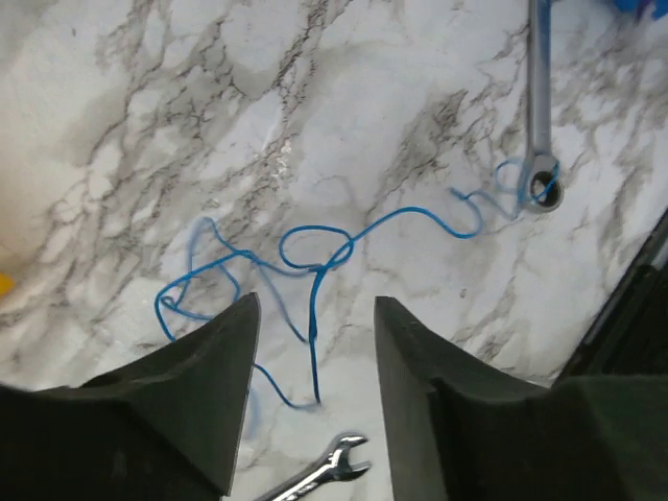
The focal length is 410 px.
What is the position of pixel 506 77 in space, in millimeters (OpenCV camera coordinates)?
(135, -142, 323)

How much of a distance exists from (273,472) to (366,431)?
0.210 feet

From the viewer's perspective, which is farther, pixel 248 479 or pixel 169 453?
pixel 248 479

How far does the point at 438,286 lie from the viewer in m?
0.293

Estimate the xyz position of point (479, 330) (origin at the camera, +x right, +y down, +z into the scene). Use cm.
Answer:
(10.5, 5.5, 30.0)

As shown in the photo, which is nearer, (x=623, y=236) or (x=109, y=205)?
(x=109, y=205)

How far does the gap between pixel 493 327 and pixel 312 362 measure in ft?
0.457

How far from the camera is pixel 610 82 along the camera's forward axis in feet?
1.170

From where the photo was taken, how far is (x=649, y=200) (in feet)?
1.184

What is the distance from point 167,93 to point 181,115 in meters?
0.015

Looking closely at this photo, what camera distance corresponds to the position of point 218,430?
9.5cm

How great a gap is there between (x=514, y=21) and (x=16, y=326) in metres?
0.406

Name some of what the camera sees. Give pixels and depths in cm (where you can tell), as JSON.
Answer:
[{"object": "big wrench", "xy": [538, 103], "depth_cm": 32.4}, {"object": "thin blue cable", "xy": [312, 252]}]

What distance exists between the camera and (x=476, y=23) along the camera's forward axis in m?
0.318

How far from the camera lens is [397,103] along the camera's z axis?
293mm

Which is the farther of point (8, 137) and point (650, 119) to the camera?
point (650, 119)

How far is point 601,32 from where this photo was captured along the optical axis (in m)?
0.358

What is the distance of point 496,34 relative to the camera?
12.74 inches
